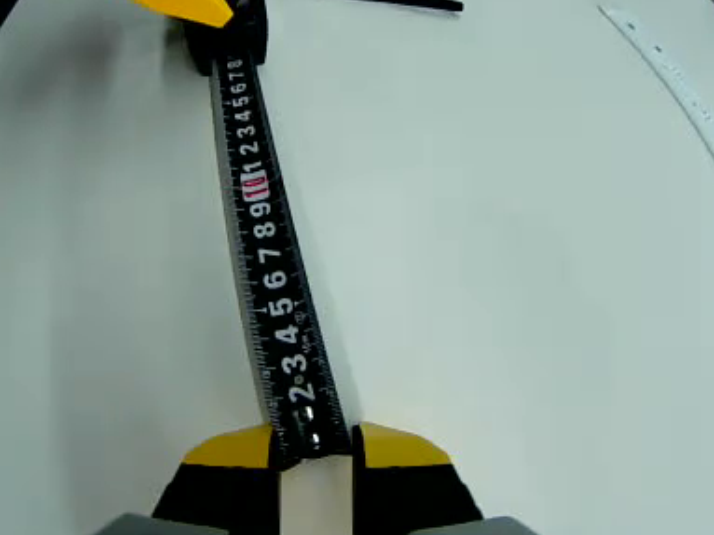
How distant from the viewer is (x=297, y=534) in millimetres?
116

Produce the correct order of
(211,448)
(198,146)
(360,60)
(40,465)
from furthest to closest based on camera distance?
(360,60)
(198,146)
(40,465)
(211,448)

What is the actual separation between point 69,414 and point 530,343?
7.46 inches

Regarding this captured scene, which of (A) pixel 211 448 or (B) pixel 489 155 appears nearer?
(A) pixel 211 448

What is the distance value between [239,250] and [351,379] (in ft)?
0.199

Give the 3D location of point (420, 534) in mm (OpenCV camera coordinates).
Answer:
(13, 50, 61)

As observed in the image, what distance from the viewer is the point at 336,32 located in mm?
205

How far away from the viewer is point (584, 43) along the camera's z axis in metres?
0.232

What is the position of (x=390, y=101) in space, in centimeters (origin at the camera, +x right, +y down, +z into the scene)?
(1.8, -8.3, 18.7)

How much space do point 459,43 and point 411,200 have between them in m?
0.125

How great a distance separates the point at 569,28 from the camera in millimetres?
237

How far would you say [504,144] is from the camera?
183mm

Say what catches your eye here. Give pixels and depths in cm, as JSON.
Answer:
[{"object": "blade", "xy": [269, 228], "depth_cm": 13.4}]

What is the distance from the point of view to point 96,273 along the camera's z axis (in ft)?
0.469

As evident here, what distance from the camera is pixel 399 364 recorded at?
142 mm

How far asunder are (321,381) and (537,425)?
0.091 metres

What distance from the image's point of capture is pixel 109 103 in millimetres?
177

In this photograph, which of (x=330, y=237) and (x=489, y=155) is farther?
(x=489, y=155)
